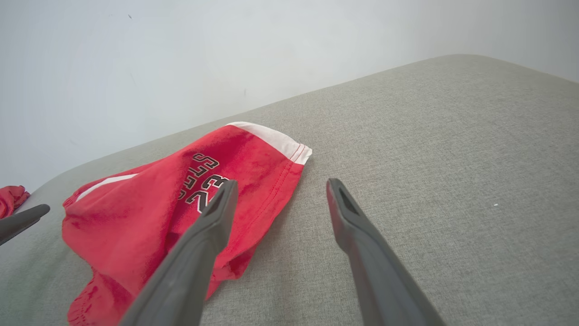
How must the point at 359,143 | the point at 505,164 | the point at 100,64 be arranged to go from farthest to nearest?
1. the point at 100,64
2. the point at 359,143
3. the point at 505,164

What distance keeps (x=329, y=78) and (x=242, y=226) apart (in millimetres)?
529

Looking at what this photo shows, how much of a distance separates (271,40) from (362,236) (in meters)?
0.579

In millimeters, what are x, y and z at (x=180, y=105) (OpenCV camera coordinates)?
(-309, -211, 620)

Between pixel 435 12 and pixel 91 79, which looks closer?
pixel 435 12

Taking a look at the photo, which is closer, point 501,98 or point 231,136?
point 231,136

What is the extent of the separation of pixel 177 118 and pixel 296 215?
0.594 m

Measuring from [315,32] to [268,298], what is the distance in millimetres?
569

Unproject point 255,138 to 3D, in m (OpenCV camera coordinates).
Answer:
(-0.032, -0.039, 0.204)

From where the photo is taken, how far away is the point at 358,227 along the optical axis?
0.266ft

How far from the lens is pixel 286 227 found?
0.632 feet

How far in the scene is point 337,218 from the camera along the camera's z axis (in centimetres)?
9.0

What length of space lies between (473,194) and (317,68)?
0.502 meters

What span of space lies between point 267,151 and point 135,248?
0.413 ft

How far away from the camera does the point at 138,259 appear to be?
0.479ft

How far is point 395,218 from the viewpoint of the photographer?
0.563 ft

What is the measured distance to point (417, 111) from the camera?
0.264 m

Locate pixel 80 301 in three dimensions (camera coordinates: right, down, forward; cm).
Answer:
(-17.1, 9.9, 17.1)

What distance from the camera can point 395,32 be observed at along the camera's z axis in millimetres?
515

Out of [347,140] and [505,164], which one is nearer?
[505,164]

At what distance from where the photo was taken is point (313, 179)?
0.727ft

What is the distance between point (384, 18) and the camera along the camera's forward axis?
1.637 feet

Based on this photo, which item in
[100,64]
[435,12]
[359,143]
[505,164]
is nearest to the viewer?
[505,164]
